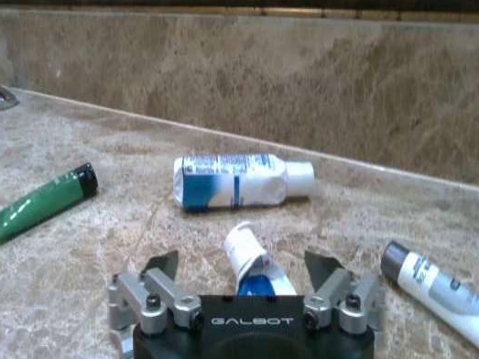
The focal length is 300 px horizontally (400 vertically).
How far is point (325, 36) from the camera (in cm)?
33.4
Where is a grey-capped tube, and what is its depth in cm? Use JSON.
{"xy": [453, 301], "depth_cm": 19.3}
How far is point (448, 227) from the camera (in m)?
0.27
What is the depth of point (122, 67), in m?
0.48
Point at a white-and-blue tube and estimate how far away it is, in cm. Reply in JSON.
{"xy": [243, 252], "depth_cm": 21.7}
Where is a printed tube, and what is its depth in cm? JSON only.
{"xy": [237, 179], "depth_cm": 28.7}
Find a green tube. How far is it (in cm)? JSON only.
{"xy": [41, 203], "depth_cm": 29.7}
